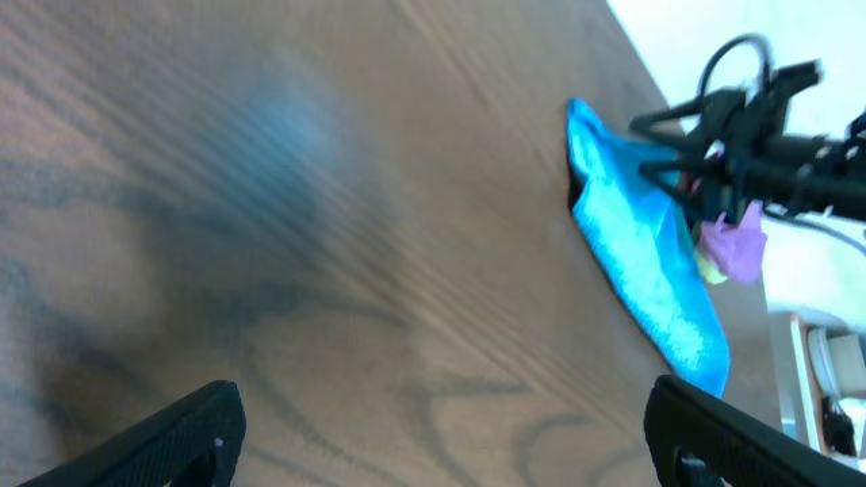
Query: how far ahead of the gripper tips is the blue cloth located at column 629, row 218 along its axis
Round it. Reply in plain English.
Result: 32cm more.
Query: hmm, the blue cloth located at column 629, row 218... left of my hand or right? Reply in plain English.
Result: Easy: right.
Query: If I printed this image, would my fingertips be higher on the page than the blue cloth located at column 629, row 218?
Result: No.
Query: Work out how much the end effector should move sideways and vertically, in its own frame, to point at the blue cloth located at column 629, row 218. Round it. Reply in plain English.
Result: Move the gripper 19cm to the right and 9cm down.
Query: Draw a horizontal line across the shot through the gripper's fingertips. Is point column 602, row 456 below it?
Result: Yes.
